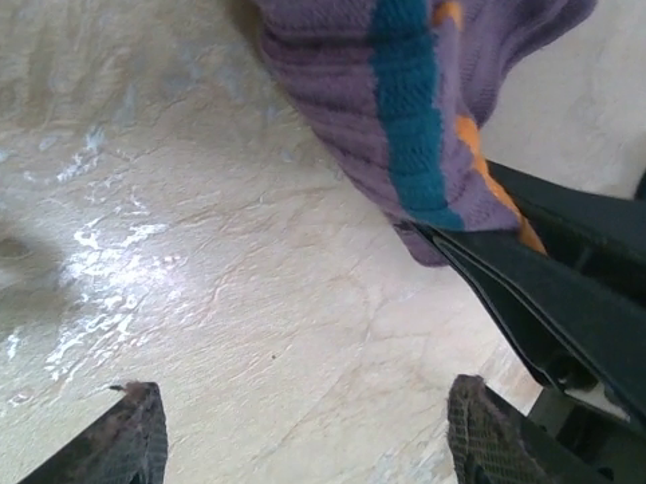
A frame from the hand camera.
larger camera distance the spot at 90,461 or the spot at 113,180 = spot at 113,180
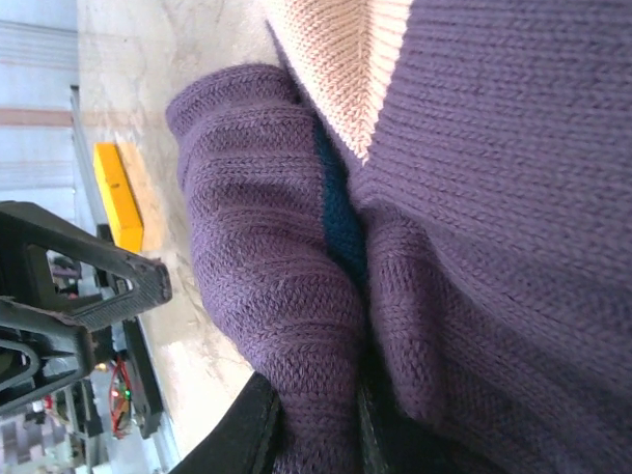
larger camera distance the spot at 90,100 or the spot at 188,37 = spot at 90,100
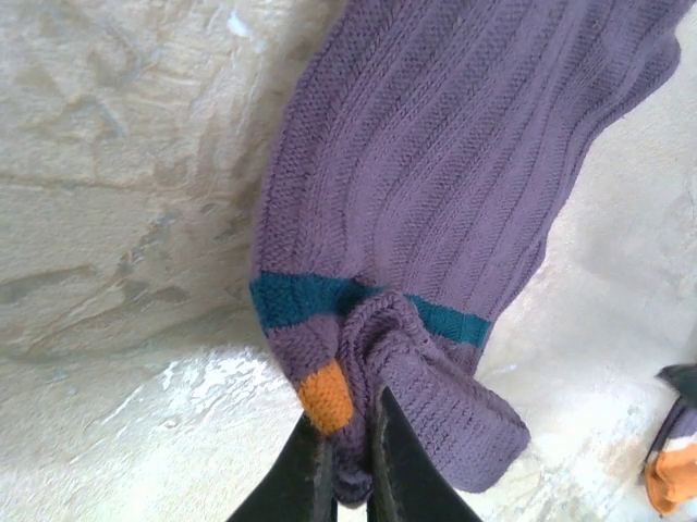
larger camera distance the spot at 206,360 or the spot at 592,376 = spot at 592,376
